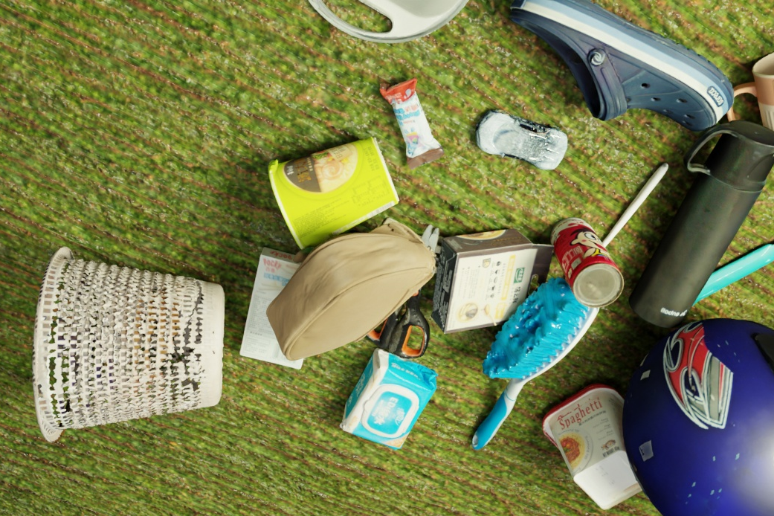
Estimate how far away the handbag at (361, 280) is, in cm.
76.0
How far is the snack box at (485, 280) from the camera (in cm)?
82.1
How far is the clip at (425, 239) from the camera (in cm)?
82.5
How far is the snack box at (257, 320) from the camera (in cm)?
88.2
